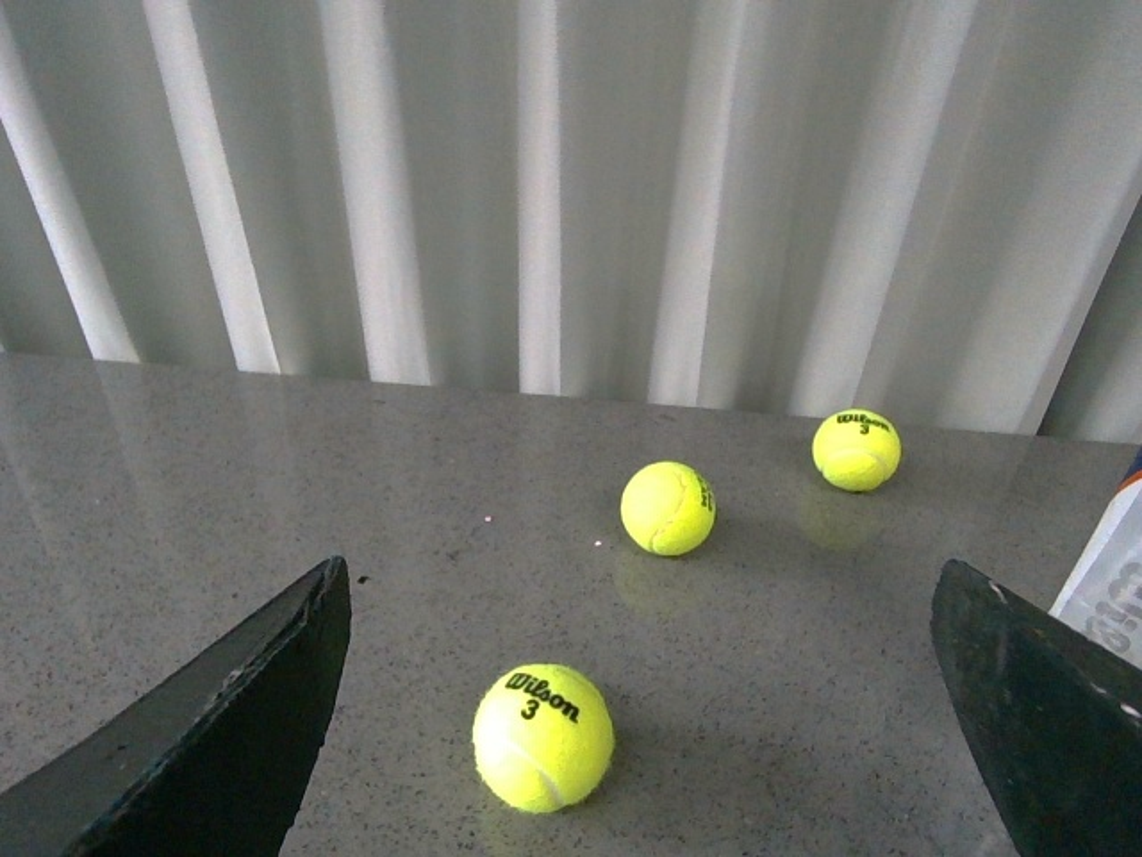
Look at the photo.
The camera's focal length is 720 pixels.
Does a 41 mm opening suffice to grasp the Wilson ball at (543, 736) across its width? no
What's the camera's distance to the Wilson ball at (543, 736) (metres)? It's roughly 0.321 m from the lens.
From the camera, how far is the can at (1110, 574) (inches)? Around 12.1 in.
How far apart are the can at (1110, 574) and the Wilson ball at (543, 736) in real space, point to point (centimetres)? It's about 25.9 cm.
